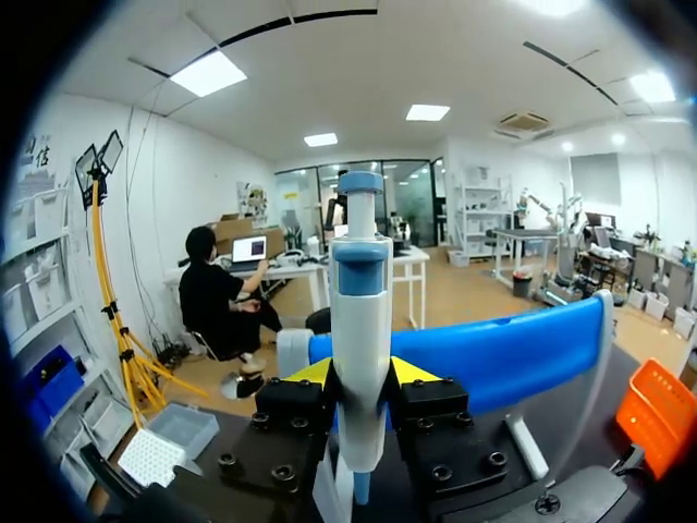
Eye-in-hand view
Distance of point 453,138 from the lens (feet)? Leave out the unit.

12.4

What's the range from the camera to point 435,235 (feet)? Leave out the unit.

18.6

Point 465,305 and point 540,375: which of them is farther from the lens?

point 465,305

distance camera point 537,174
Answer in feet. Leave out the unit.

12.2

